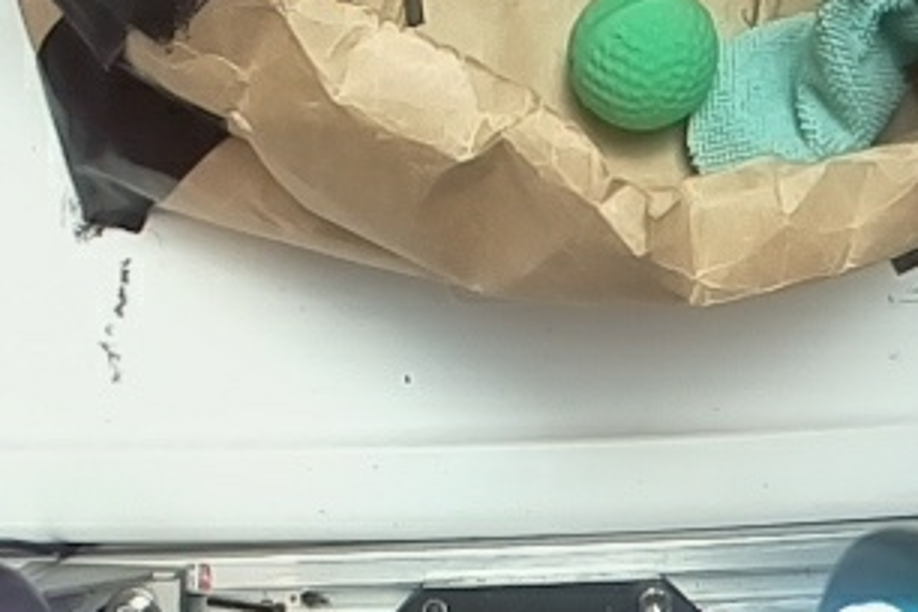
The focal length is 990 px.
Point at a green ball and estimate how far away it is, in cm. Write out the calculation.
Location: (643, 58)
Opposite edges: (568, 57), (718, 57)
Apparent size = 718 - 568 = 150 px
Physical size: about 4.1 cm
Distance from the camera = focal length * physical size / apparent size = 990 * 4.1 / 150 = 27.1 cm
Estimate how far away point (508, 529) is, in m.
0.28
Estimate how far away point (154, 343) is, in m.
0.28
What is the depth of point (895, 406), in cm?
27.9
